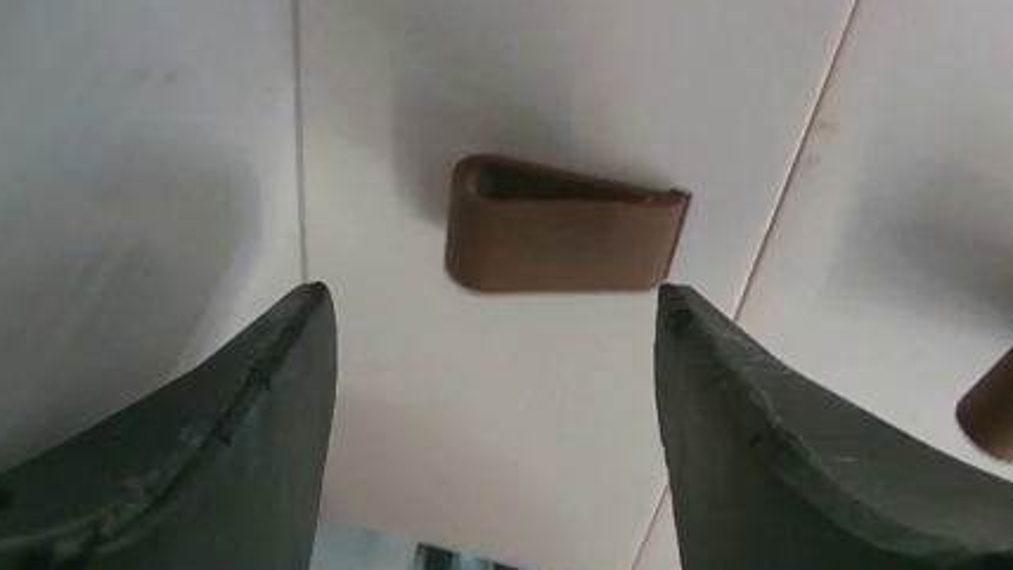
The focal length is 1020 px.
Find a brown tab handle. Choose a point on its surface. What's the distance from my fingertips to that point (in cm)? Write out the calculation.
Where the fingertips would meet: pixel (494, 307), depth: about 14.9 cm
Brown tab handle: pixel (559, 230), depth: about 15.7 cm
Ahead = object depth - fingertip depth = 15.7 - 14.9 = 0.8 cm
Right of the fingertips: about 1.0 cm
Down from the fingertips: about -1.1 cm
Total distance = sqrt(ahead^2 + right^2 + down^2) = sqrt(0.8^2 + 1.0^2 + (-1.1)^2) = 1.7 cm
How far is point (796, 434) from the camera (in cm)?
8.9
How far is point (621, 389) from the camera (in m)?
0.193
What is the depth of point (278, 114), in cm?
15.3
